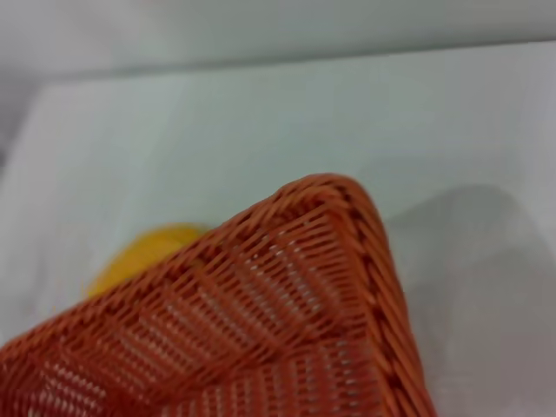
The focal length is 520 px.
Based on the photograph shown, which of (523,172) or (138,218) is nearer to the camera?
(523,172)

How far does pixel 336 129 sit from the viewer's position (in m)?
0.439

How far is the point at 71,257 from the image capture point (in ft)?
1.830

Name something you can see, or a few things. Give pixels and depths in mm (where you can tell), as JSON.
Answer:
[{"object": "banana", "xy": [148, 252], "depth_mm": 482}, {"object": "basket", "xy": [287, 305]}]

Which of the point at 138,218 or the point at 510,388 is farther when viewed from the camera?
the point at 138,218

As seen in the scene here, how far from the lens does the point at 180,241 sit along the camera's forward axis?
0.467 m

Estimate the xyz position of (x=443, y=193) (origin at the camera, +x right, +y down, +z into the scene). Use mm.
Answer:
(111, -11, 369)

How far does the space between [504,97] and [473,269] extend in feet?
0.422

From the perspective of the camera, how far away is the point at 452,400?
314 millimetres

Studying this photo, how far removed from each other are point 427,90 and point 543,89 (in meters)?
0.081

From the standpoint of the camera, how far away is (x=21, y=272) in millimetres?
595

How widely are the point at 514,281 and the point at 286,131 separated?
0.230 metres

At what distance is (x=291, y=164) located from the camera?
1.473ft

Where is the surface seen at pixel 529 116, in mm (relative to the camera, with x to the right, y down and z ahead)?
(167, -63, 361)

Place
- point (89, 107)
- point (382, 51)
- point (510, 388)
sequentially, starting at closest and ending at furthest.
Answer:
point (510, 388)
point (382, 51)
point (89, 107)

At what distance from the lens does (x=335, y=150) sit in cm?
43.0

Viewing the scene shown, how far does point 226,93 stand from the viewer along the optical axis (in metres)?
0.530

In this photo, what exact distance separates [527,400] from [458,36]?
27.7cm
